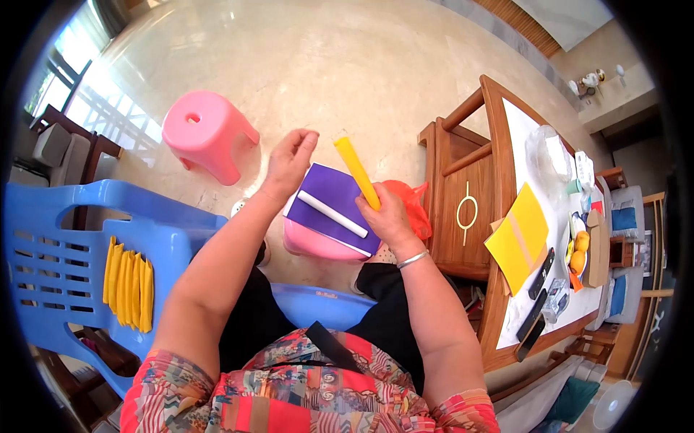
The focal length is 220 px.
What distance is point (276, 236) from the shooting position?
2.844 ft

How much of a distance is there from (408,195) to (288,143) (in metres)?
0.608

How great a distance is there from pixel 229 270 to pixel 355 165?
0.878 feet

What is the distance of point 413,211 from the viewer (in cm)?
81.3

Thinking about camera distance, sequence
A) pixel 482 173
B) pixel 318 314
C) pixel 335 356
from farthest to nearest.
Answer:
pixel 482 173
pixel 318 314
pixel 335 356

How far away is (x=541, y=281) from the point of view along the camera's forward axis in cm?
41.8

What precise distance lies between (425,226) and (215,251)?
0.657m

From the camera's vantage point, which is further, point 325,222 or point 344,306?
point 325,222

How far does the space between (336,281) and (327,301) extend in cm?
35.2

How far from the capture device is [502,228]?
40.4 centimetres

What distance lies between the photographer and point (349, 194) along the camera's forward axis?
0.595 meters

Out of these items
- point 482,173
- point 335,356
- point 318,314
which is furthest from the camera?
point 482,173

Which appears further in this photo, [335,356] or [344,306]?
[344,306]

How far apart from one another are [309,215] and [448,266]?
449mm

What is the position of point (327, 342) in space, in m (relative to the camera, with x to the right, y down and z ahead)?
(-0.027, 0.191, 0.310)

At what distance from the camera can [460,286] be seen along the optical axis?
77.0cm

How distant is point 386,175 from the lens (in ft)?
3.184

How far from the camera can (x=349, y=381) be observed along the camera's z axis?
229 mm

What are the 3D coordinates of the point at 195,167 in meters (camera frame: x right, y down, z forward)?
(-0.762, -0.275, 0.923)

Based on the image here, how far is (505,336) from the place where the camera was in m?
0.401

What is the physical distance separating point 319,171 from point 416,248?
0.355 m

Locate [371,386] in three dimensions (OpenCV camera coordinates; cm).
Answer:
(3.3, 20.9, 22.2)
